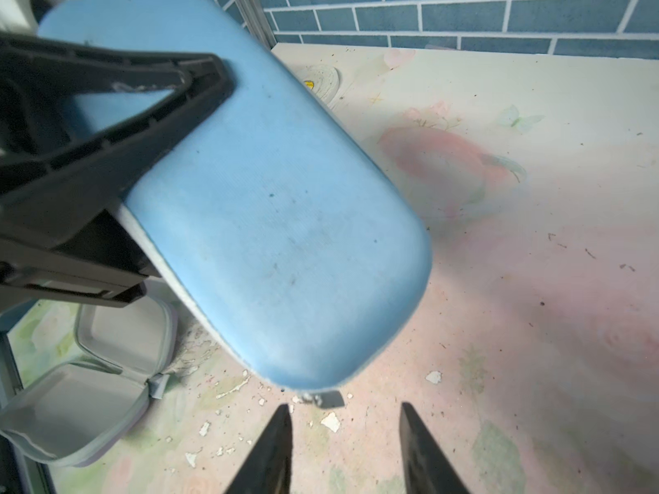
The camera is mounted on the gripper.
In camera coordinates, the point at <123, 120> has a depth of 3.5 inches.
The camera is separated from the point at <278, 462> by 2.9 inches.
Depth-wise, the point at <205, 447> exceeds the point at <52, 19> by 5.7 inches.
